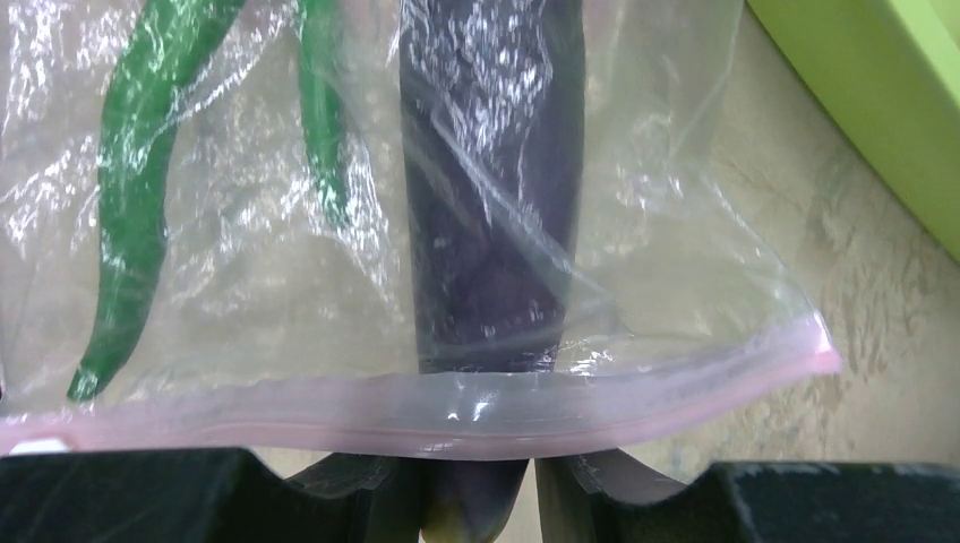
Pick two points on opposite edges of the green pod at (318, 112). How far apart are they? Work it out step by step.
Real span ≈ 1.5 cm
Edge pixels: (301, 113), (340, 112)
Span in the image = √((340 - 301)² + (113 - 112)²) = 39 px
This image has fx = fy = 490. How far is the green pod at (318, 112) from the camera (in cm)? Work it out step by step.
Distance = focal length · real span / span in the image = 490 · 1.5 / 39 = 18.8 cm
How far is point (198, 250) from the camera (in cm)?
19.0
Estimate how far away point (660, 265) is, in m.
0.213
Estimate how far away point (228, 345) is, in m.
0.196
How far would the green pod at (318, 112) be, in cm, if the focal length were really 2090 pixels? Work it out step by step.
Distance = focal length · real span / span in the image = 2090 · 1.5 / 39 = 80.4 cm
